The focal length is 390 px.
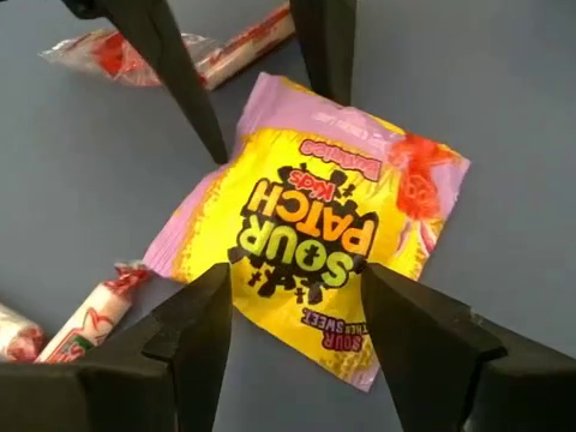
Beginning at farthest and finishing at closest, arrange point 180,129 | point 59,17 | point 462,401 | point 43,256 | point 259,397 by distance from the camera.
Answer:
point 59,17, point 180,129, point 43,256, point 259,397, point 462,401

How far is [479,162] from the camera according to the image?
0.429 feet

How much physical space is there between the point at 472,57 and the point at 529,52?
0.020 metres

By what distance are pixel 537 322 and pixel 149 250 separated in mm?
112

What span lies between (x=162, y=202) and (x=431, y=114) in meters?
0.101

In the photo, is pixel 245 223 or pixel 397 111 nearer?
pixel 245 223

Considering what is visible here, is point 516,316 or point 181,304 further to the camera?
point 516,316

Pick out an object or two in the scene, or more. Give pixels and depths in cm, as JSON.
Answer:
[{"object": "yellow packet", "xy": [312, 228], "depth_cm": 11.0}]

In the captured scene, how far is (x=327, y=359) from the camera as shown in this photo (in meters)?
0.105

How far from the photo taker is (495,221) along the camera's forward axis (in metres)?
0.120

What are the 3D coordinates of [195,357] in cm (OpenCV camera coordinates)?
(-1.7, 2.5, 6.8)

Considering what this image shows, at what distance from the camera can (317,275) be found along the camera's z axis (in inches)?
4.26

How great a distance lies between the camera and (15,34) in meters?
0.200

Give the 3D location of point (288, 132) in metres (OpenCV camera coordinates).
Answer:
(0.000, -0.026, 0.120)

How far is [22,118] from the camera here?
16.7cm

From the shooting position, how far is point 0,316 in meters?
0.115

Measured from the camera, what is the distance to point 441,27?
16.3 cm

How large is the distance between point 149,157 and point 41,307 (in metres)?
0.065
